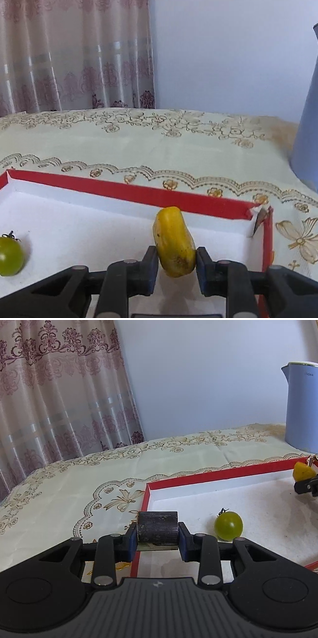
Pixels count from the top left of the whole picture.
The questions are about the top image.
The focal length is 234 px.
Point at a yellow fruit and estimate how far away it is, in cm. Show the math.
Position in the image: (174, 243)
Endpoints: (164, 207), (183, 275)
Size in pixels = sqrt((183 - 164)^2 + (275 - 207)^2) = 71 px
Actual size: about 4.2 cm
Depth = focal length * actual size / size in pixels = 234 * 4.2 / 71 = 13.8 cm
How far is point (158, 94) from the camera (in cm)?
122.2
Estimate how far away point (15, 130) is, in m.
0.46
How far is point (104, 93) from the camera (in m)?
1.06
